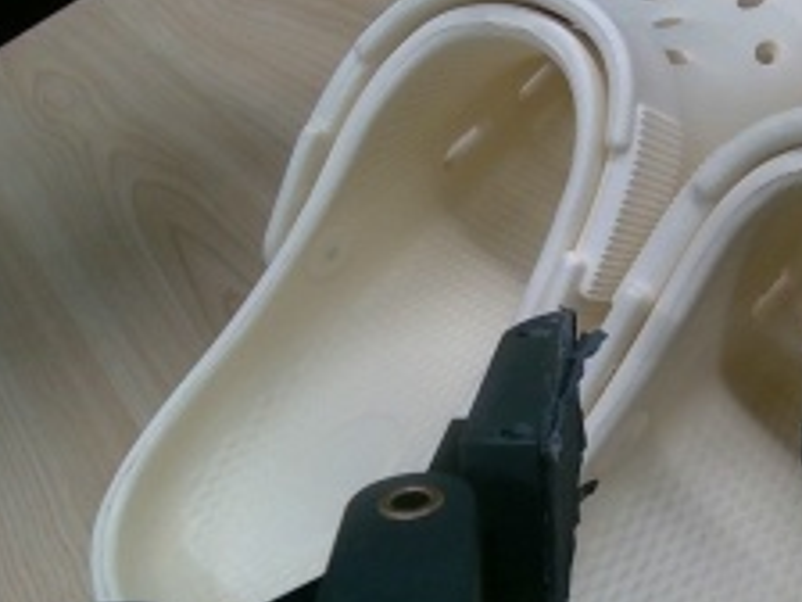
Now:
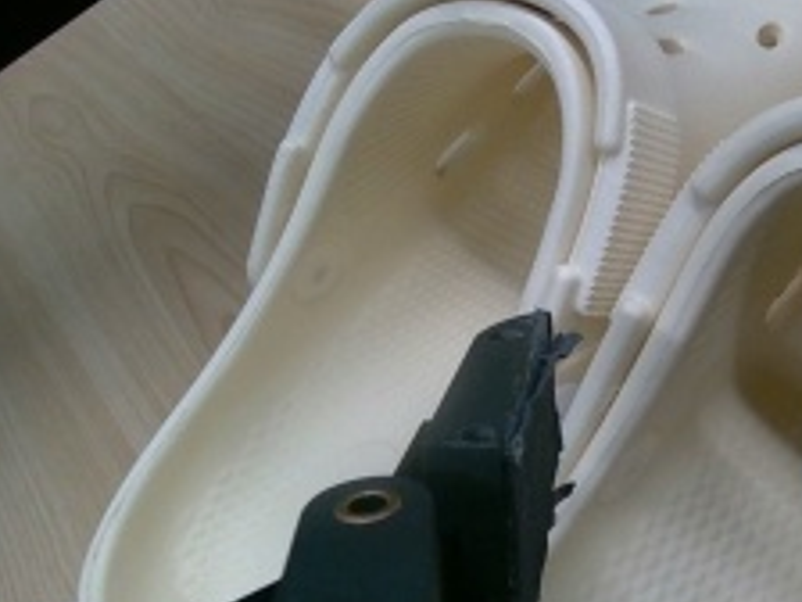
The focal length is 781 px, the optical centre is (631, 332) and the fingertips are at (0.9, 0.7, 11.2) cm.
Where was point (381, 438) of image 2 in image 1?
[384, 412]
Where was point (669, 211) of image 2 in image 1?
[670, 207]
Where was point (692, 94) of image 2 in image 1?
[694, 102]
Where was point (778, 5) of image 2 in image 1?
[776, 24]
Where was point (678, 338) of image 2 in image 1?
[674, 321]
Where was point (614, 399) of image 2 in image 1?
[612, 375]
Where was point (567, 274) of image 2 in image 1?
[574, 260]
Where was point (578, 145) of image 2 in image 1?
[590, 142]
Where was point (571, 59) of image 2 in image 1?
[586, 63]
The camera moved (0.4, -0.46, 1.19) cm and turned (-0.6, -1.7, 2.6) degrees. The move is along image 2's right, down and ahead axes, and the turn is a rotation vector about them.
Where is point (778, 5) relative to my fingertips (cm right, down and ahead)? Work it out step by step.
Match in image 1: (776, 24)
Lens distortion: small
Without the rotation = (776, 24) rotated by (0.6, 1.7, -2.6) degrees = (786, 6)
Disparity in x = 786 - 778 = 8 px, too small to triangulate
Estimated depth: about 17.9 cm
Right of the camera = (x - centre x) * depth / focal length = (778 - 631) * 17.9 / 781 = 3.4 cm
Down from the camera = (y - centre y) * depth / focal length = (5 - 332) * 17.9 / 781 = -7.5 cm
Offset = (right, down, depth) - fingertips = (3.4, -7.5, 17.9) - (0.9, 0.7, 11.2) = (2.5, -8.2, 6.7) cm
If I closed now, would that point be between the fingertips? no
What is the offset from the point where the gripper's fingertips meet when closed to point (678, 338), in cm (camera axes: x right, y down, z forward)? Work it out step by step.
Match in image 1: (674, 321)
Lens distortion: small
Without the rotation = (674, 321) rotated by (0.6, 1.7, -2.6) degrees = (697, 310)
Disparity in y = 310 - 338 = -28 px
Pixels from centre = 310 - 332 = -22 px
Depth = (focal length * move down - pixels from centre * move ahead) / disparity = (781 * (-0.46) - (-22) * 1.19) / (-28) = (-359.26 - (-26.18)) / (-28) = -333.08 / (-28) = 11.9 cm
Right of the camera = (x - centre x) * depth / focal length = (678 - 631) * 11.9 / 781 = 0.7 cm
Down from the camera = (y - centre y) * depth / focal length = (338 - 332) * 11.9 / 781 = 0.1 cm
Offset = (right, down, depth) - fingertips = (0.7, 0.1, 11.9) - (0.9, 0.7, 11.2) = (-0.2, -0.6, 0.7) cm
If I closed now, would that point be between the fingertips? maybe
